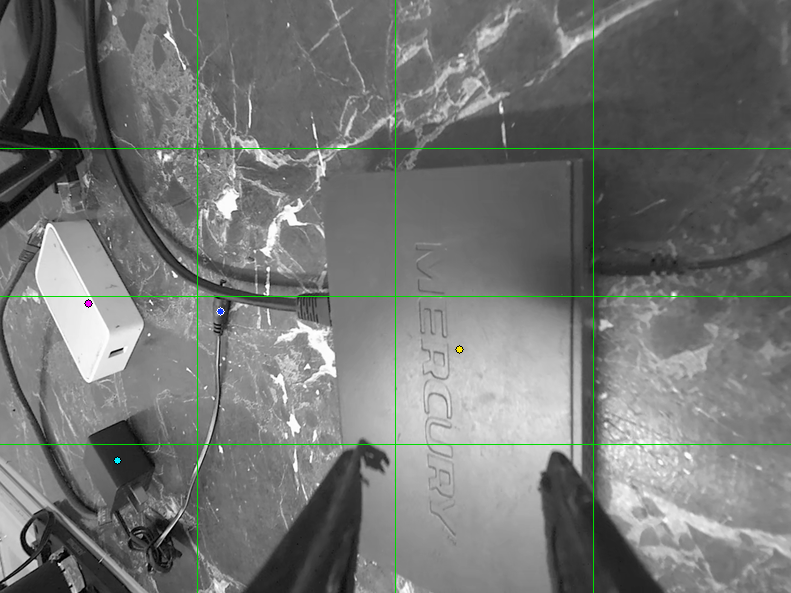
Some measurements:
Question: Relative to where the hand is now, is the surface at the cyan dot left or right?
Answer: For alignment with the surface at the cyan dot, the direction of travel is left.

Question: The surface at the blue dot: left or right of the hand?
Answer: For alignment with the surface at the blue dot, the direction of travel is left.

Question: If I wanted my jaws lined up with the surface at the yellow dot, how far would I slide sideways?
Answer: With respect to the gripper tips, the lateral displacement of the surface at the yellow dot is 0.6 cm to the right.

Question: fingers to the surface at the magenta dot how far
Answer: The distance separating the surface at the magenta dot from the fingertips is 32.0 cm.

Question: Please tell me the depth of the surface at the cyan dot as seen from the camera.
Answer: The z-distance from the camera to the surface at the cyan dot is 31.4 cm.

